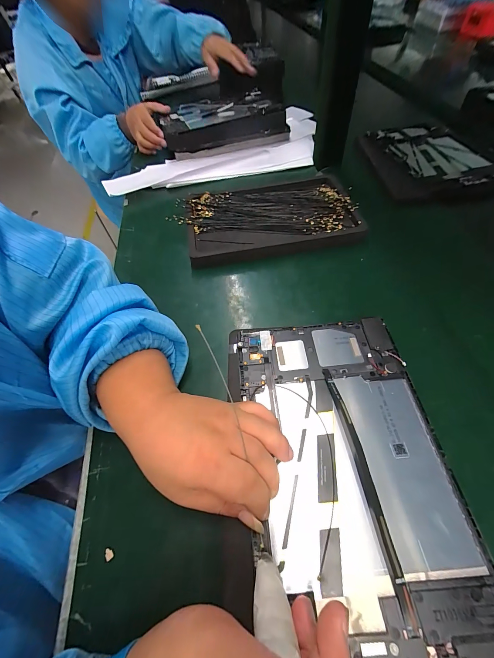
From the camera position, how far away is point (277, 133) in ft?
1.789

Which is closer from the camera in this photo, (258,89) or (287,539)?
(287,539)

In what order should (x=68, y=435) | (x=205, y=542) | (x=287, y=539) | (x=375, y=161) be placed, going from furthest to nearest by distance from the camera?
(x=375, y=161) > (x=68, y=435) > (x=205, y=542) > (x=287, y=539)

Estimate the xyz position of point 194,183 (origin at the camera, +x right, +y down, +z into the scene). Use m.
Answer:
(-0.095, -0.265, 0.490)

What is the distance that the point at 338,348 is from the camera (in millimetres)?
263

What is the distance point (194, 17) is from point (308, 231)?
0.547 metres

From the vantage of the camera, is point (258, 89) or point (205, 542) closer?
point (205, 542)

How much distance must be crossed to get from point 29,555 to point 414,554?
260mm

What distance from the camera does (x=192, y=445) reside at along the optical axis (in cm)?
17.5

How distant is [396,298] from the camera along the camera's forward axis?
32.8cm

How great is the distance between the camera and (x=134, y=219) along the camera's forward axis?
0.448 meters

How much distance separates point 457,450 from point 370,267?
0.723 ft

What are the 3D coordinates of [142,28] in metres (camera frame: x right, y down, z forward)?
(-0.278, -0.797, 0.716)

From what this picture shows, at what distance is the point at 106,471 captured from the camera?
241 millimetres

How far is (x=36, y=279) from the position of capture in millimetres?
212

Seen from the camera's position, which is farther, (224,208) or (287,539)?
(224,208)

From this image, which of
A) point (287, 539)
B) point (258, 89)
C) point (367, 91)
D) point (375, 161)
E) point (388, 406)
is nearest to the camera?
point (287, 539)

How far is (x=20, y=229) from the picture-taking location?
0.698 ft

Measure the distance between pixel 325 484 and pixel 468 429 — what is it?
0.140m

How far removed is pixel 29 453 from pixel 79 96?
0.851m

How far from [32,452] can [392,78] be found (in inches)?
40.35

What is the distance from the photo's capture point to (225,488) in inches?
6.56

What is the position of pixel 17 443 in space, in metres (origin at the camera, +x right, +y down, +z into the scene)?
(-0.179, 0.089, 0.211)
